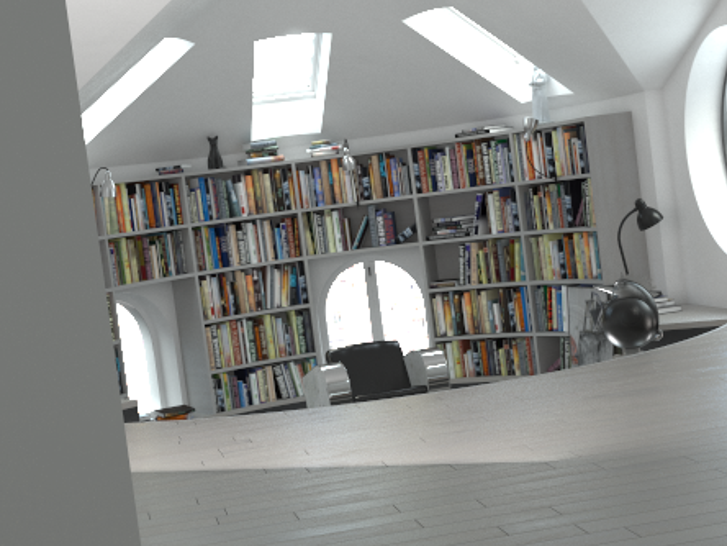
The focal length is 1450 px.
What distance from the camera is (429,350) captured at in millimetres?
9547

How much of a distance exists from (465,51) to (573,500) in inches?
262

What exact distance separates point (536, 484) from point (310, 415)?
2.33 meters

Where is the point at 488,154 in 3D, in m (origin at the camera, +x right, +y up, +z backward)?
(0.96, 0.91, -11.19)

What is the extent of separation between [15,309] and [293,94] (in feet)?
28.2

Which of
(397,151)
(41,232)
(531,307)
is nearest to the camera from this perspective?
(41,232)

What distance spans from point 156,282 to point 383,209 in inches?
78.1

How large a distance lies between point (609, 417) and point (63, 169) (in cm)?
335

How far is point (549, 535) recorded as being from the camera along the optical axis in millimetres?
4214

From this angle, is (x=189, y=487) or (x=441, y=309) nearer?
(x=189, y=487)

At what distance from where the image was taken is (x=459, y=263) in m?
11.7

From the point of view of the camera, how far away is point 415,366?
380 inches

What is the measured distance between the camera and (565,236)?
10730 mm

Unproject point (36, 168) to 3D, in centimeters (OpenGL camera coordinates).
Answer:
(-73, 23, -322)

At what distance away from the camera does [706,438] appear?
5321mm

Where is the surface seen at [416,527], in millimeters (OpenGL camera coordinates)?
(165, -790, -4514)

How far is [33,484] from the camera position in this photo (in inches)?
128

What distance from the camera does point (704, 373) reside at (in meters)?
6.86

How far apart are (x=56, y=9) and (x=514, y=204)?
8099 millimetres

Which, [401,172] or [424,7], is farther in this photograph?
[401,172]

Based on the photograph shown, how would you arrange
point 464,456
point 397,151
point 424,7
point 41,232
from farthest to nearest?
point 397,151
point 424,7
point 464,456
point 41,232

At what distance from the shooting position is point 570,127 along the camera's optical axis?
417 inches

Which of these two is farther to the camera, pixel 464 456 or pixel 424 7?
pixel 424 7
